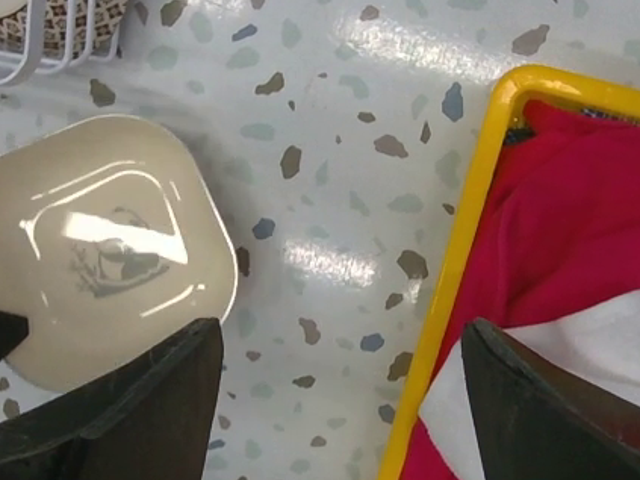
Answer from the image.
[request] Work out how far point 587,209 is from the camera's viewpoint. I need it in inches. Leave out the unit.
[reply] 11.7
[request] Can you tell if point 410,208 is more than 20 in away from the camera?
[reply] No
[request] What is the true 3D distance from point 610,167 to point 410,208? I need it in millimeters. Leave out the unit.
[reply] 115
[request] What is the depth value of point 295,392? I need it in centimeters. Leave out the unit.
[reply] 39.9
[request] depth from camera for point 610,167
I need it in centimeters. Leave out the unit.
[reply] 29.0
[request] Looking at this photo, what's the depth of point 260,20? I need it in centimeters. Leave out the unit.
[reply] 35.5
